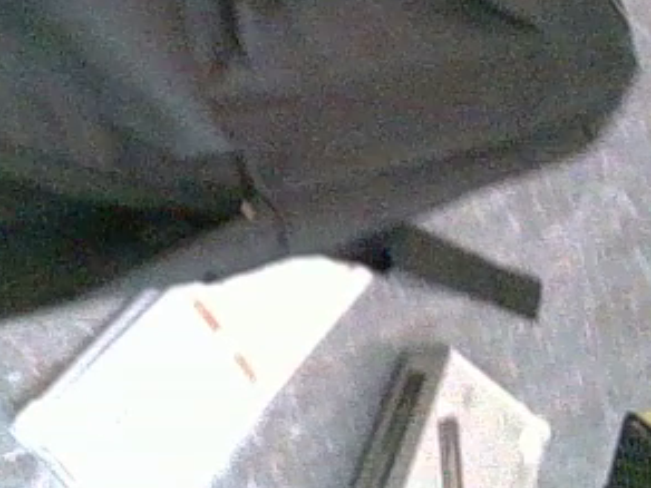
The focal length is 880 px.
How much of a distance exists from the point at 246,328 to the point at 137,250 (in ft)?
0.44

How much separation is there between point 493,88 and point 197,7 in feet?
0.49

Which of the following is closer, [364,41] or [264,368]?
[364,41]

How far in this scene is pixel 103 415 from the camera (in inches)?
14.84

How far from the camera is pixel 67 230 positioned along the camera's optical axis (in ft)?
1.09

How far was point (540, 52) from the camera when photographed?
0.41 meters

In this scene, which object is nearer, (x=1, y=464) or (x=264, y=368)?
(x=1, y=464)

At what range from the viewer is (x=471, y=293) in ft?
1.74

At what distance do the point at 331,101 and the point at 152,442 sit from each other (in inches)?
6.67

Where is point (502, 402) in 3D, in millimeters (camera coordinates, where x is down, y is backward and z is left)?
(81, -491, -90)

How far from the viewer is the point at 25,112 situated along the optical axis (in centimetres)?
28.0

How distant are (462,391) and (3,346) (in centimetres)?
23.3

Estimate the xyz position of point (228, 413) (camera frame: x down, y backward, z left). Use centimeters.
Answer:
(7.8, -41.8, 4.6)

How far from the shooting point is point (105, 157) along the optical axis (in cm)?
29.9

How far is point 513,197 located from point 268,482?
23.9 cm

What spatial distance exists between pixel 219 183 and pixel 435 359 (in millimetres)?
201

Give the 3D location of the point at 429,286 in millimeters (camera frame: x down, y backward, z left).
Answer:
(22, -514, -56)

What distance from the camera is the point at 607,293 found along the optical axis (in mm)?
612

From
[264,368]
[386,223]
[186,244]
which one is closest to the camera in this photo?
[186,244]

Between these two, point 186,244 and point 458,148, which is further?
point 458,148

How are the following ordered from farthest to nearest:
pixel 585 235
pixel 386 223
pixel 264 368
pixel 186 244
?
1. pixel 585 235
2. pixel 264 368
3. pixel 386 223
4. pixel 186 244

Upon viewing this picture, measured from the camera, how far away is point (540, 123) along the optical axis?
0.39 metres

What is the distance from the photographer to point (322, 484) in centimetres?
45.8
